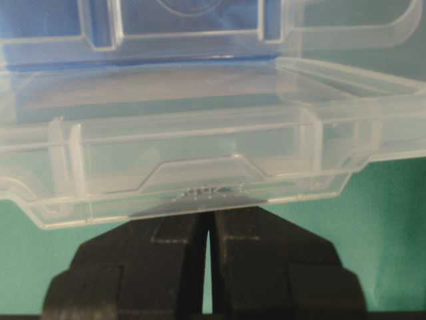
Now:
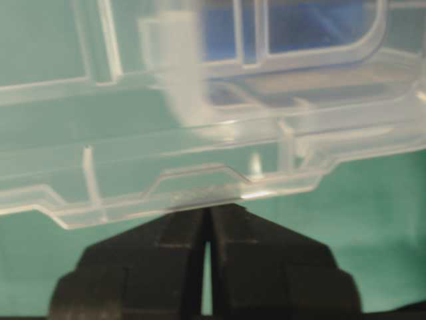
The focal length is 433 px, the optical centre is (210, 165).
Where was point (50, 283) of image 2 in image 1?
out of view
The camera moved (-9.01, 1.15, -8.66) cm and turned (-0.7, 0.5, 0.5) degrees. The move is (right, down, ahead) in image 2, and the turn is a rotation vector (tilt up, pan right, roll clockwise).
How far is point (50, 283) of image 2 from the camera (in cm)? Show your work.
Match in image 1: out of view, so can't triangulate
Depth ~ 35.7 cm
